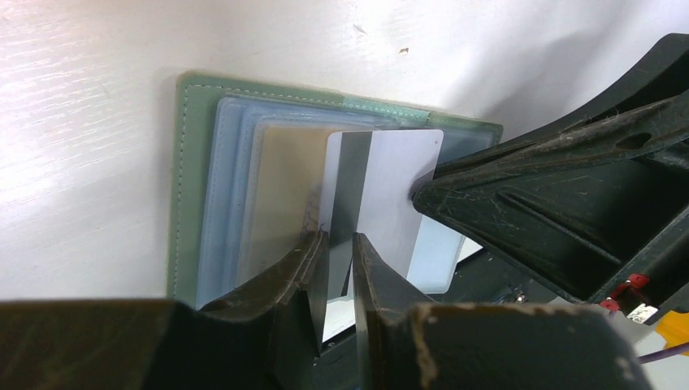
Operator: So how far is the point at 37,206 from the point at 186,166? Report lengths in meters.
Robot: Close to 0.043m.
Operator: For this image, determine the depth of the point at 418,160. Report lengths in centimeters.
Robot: That's 15.6cm.
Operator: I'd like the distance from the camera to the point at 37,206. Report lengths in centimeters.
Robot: Roughly 10.4cm from the viewpoint.
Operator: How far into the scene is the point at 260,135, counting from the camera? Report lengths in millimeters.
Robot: 122mm.
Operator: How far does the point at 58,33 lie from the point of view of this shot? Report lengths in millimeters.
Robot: The point at 58,33 sits about 89mm away.
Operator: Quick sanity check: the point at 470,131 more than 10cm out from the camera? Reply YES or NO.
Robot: YES
